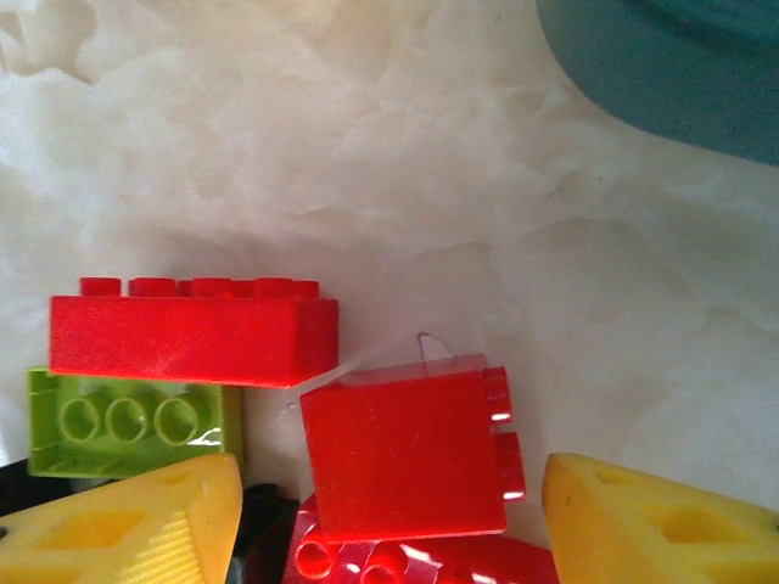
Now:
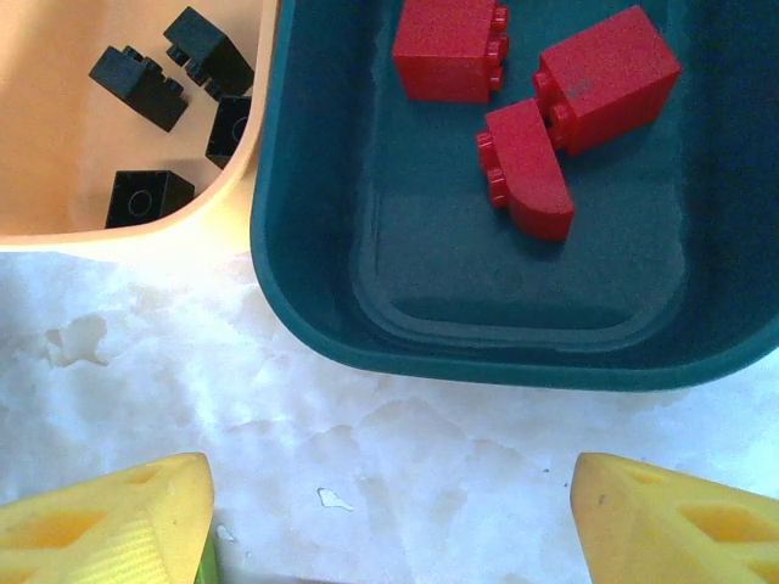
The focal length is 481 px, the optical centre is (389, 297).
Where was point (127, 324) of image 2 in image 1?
[131, 20]
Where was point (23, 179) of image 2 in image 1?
out of view
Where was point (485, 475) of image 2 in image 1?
[710, 365]
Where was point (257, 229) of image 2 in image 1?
out of view
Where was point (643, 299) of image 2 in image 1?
out of view
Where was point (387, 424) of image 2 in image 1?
[558, 254]
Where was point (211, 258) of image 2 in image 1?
out of view
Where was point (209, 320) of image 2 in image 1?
[273, 34]
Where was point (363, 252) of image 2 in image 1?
out of view
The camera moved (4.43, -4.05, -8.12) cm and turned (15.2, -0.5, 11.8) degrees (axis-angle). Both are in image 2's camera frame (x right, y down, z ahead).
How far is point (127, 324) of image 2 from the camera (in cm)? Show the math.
Same point in image 1: (131, 20)
Lens distortion: small
Without the rotation = (131, 20) rotated by (-15.2, 0.5, -11.8) degrees = (126, 221)
Parallax in y = 221 - 324 = -103 px
Pixels from centre = 221 - 297 = -76 px
Depth = (focal length * move down - pixels from centre * move ahead) / parallax = (481 * (-4.05) - (-76) * (-8.12)) / (-103) = (-1948.05 - 617.12) / (-103) = -2565.17 / (-103) = 24.9 cm
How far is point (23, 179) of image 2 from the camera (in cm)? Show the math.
Same point in image 1: out of view, so can't triangulate
Estimated depth ~ 23.7 cm
